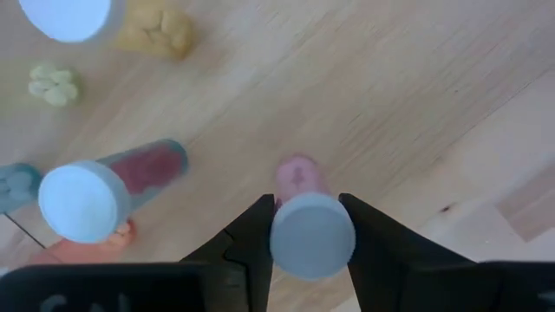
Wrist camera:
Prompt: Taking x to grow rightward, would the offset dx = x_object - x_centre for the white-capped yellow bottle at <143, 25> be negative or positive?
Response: negative

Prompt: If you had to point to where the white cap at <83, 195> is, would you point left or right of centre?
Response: left

